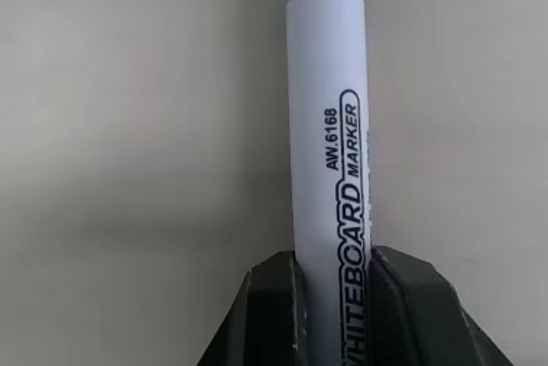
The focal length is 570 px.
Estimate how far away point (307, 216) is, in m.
0.092
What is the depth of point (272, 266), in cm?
9.0
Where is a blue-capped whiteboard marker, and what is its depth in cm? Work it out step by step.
Pixel: (327, 41)
Edge pixels: (296, 258), (370, 255)
Apparent size = √((370 − 296)² + (258 − 255)²) = 74 px
Physical size ≈ 1.2 cm
Depth = focal length × physical size ÷ apparent size = 570 × 1.2 ÷ 74 = 9.2 cm
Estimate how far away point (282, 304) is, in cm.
7.5
